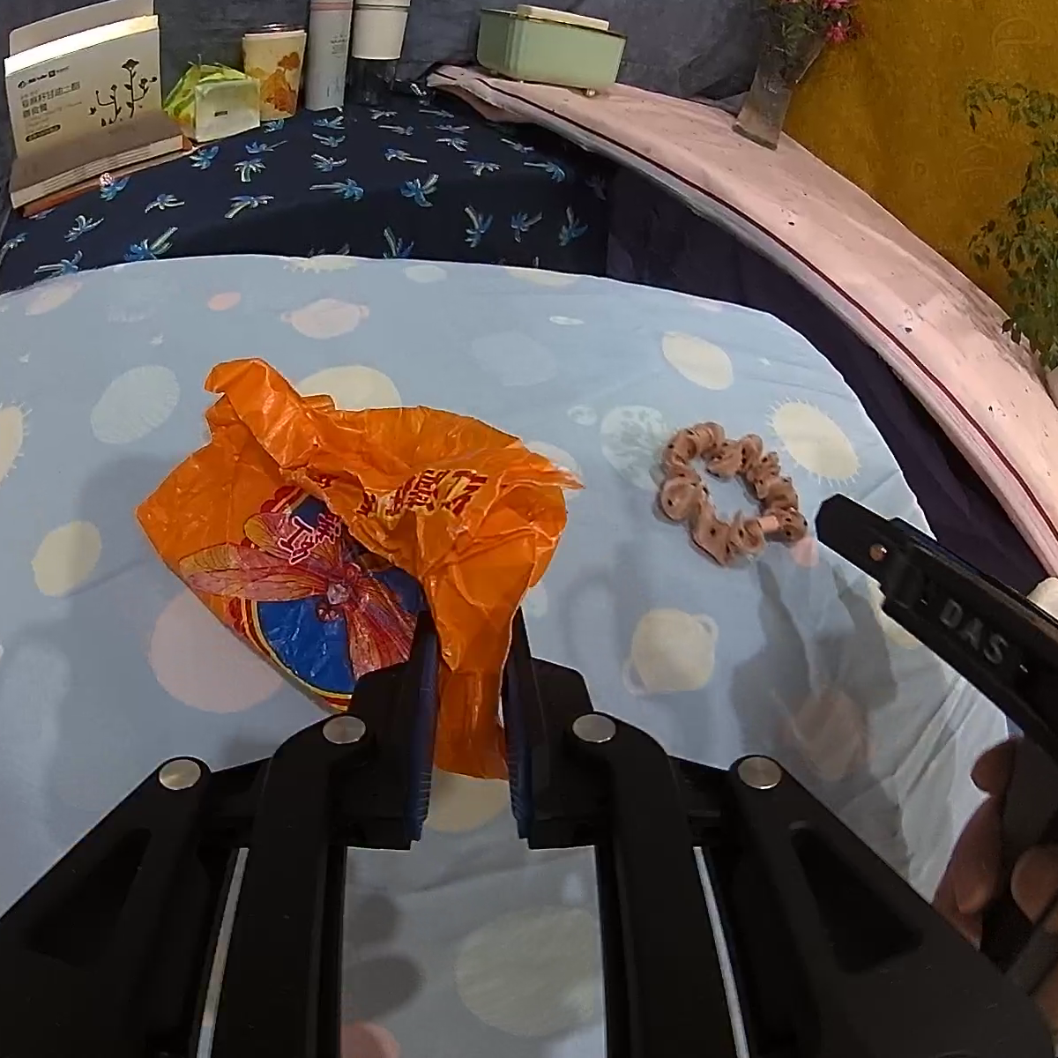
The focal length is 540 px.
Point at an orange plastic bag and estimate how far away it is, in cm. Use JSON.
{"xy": [434, 498], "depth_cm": 11.3}
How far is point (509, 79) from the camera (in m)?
0.618
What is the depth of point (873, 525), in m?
0.139
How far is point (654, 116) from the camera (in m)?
0.633
